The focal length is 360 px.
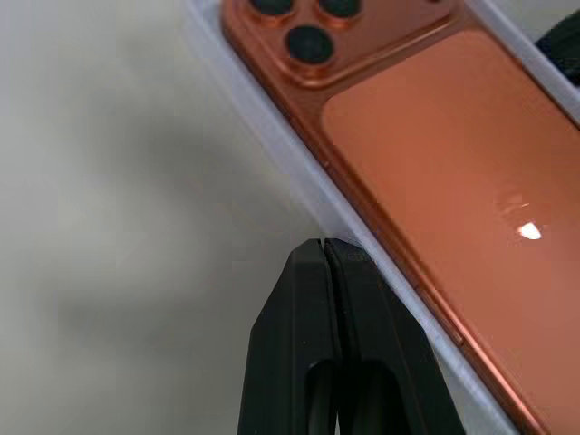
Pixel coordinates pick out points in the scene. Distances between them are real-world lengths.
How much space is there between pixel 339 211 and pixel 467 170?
1.33 inches

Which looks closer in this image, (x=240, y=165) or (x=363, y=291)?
(x=363, y=291)

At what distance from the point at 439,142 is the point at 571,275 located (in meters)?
0.045

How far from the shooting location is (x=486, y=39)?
0.101 metres

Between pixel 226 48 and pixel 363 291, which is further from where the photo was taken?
pixel 226 48

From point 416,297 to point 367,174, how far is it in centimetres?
3.1

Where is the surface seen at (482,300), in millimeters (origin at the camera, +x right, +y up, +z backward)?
(43, -18, -80)

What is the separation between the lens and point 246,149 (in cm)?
11.4

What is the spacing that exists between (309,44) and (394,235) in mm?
52

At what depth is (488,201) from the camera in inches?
3.44

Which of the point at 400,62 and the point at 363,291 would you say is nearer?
the point at 363,291

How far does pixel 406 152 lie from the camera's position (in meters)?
0.088

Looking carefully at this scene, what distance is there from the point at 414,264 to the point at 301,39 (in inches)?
2.43

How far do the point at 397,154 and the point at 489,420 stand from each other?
0.212 feet

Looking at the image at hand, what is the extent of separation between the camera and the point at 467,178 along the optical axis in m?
0.088

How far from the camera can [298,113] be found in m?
0.088

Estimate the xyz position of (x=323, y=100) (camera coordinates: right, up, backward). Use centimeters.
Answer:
(0.8, 3.0, -8.9)

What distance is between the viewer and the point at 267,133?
102 millimetres

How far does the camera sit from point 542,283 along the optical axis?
0.083 m

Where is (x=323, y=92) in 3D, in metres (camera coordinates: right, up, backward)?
(0.008, 0.032, -0.089)

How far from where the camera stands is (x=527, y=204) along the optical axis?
89 millimetres
